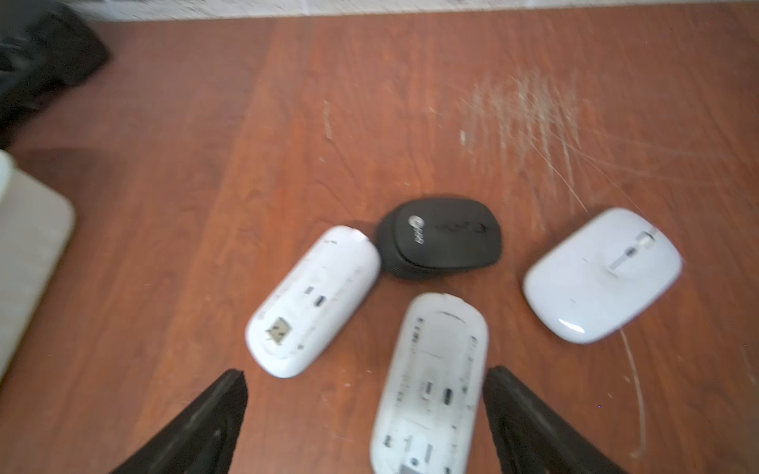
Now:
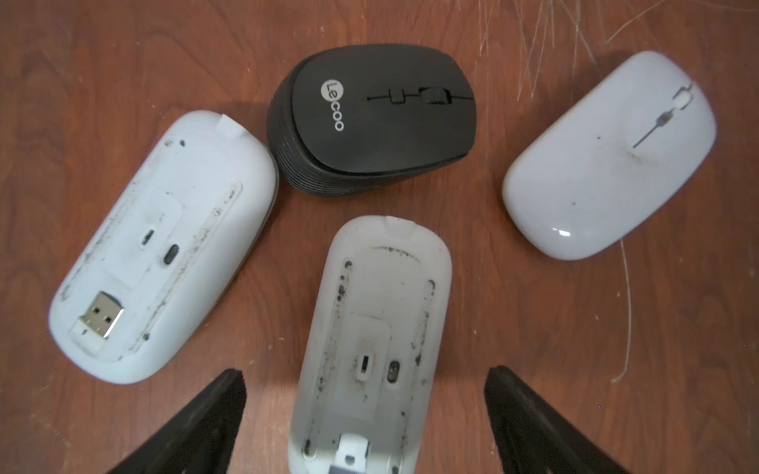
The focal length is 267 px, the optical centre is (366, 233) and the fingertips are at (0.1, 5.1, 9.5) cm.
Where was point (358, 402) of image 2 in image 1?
[424, 414]
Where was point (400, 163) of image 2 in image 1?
[453, 263]
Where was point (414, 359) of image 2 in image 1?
[462, 389]
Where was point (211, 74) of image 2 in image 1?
[343, 204]
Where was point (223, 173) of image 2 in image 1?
[353, 260]
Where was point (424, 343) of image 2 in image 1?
[469, 379]
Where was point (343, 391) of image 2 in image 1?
[414, 404]
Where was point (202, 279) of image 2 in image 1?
[334, 318]
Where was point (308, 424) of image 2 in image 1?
[389, 424]
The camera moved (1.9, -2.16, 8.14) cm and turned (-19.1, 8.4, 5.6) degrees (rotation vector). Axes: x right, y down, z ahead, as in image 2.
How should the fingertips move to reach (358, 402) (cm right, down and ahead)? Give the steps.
Match in image 1: (424, 414)
Lens distortion: small
Corrected for the turn = (424, 414) rotated by (19.1, -8.4, -5.6) degrees = (389, 299)
Disparity in y = 299 - 402 = -103 px
Pixels from centre = 299 - 233 = 66 px
Depth = (focal length * move down - pixels from centre * move ahead) / disparity = (267 * (-2.16) - 66 * 8.14) / (-103) = (-576.72 - 537.24) / (-103) = -1113.96 / (-103) = 10.8 cm
Right of the camera ~ -0.3 cm
Down from the camera ~ 6.4 cm
Offset = (right, down, depth) - fingertips = (-0.3, 6.4, 10.8) - (0.1, 5.1, 9.5) = (-0.4, 1.3, 1.3) cm
Between the fingers? maybe
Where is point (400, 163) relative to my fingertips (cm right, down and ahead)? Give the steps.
Match in image 1: (453, 263)
Lens distortion: small, but non-square pixels can throw off triangulation
Depth by eye ~ 11.8 cm
Right of the camera ~ 1.5 cm
Down from the camera ~ -2.9 cm
Offset = (right, down, depth) - fingertips = (1.5, -2.9, 11.8) - (0.1, 5.1, 9.5) = (1.4, -8.0, 2.3) cm
Between the fingers? no
